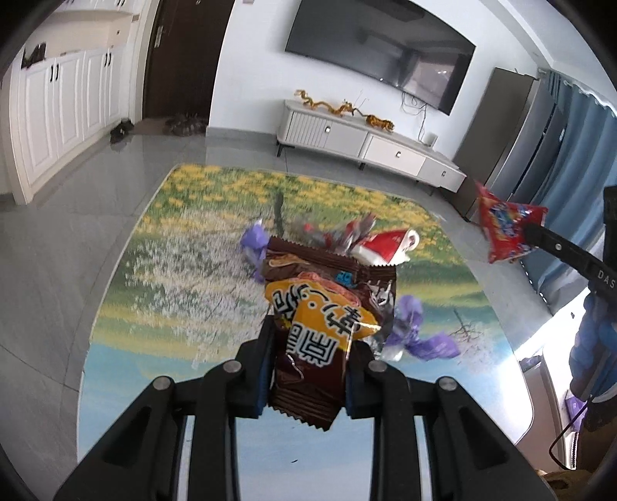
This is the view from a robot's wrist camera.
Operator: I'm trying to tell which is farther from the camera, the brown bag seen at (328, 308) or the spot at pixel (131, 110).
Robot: spot at pixel (131, 110)
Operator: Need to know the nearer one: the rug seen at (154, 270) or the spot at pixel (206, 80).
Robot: rug seen at (154, 270)
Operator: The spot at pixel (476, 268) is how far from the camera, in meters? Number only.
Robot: 1.397
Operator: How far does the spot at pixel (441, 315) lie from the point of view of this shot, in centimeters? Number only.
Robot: 29.9
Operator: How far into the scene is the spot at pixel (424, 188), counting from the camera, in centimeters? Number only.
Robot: 214.9
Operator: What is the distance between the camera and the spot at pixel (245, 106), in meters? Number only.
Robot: 1.587
